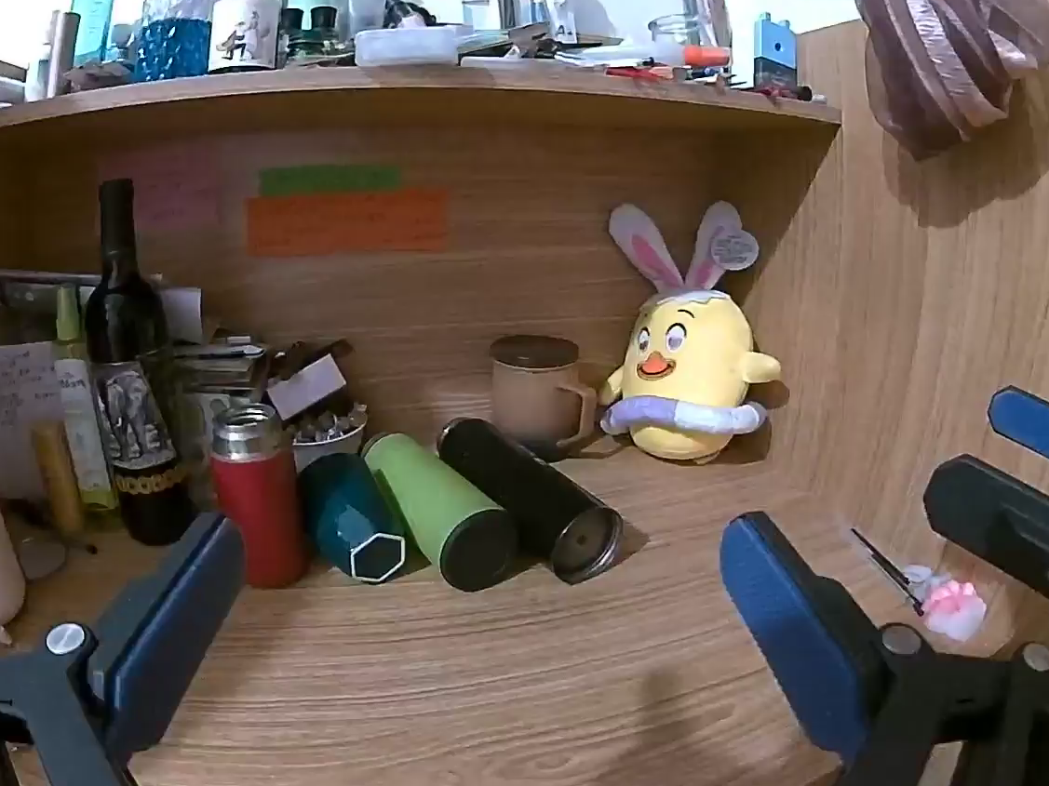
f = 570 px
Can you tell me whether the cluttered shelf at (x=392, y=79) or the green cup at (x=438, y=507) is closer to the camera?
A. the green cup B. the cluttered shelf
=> B
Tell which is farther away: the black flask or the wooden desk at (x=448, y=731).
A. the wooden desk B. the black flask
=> B
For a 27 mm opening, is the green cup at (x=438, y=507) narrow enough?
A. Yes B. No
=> B
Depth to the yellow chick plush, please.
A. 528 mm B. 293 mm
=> A
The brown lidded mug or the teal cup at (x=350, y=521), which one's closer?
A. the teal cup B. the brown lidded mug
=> A
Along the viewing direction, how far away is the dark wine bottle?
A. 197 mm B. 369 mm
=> B
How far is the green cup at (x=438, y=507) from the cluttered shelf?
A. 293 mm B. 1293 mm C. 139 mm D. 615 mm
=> A
